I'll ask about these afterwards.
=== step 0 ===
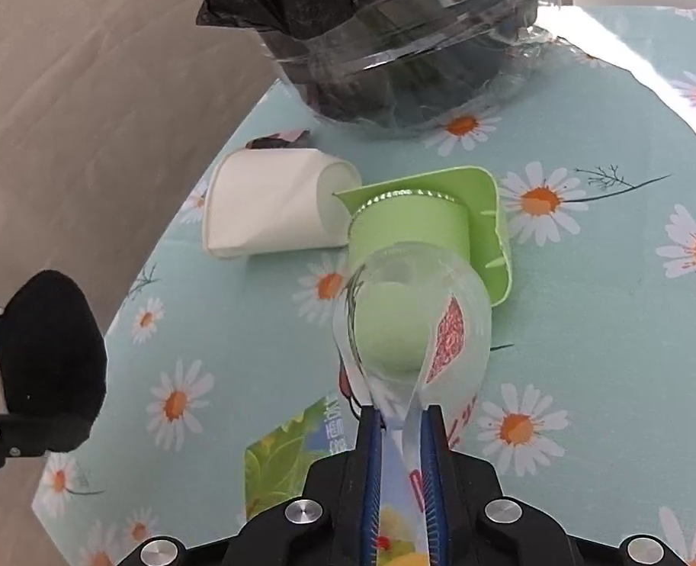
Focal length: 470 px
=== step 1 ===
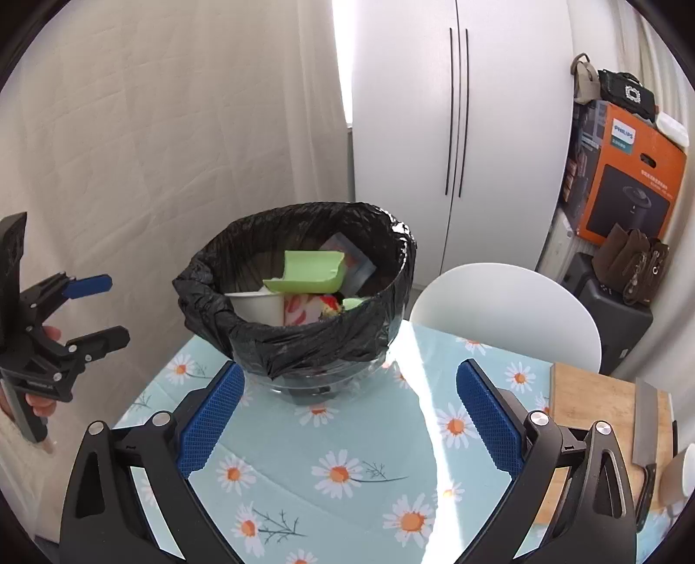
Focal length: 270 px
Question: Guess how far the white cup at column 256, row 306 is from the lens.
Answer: Approx. 309 millimeters

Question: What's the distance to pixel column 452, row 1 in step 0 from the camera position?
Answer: Approx. 229 millimeters

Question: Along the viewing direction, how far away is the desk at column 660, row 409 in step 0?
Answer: Approx. 157 millimeters

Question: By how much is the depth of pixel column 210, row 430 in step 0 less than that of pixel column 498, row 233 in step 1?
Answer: 831 millimeters

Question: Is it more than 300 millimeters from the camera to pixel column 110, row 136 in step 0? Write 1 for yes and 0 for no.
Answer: 1

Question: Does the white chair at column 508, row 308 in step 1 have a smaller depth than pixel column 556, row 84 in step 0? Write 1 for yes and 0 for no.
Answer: 0

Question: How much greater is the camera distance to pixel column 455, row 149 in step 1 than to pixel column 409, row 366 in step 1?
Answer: Approx. 599 millimeters

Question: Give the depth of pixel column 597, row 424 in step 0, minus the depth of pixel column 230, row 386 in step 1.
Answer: 76 millimeters

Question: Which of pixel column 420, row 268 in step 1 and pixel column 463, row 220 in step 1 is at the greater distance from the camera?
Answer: Pixel column 420, row 268 in step 1

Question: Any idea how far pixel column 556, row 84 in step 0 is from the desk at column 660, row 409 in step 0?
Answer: Approx. 242 millimeters

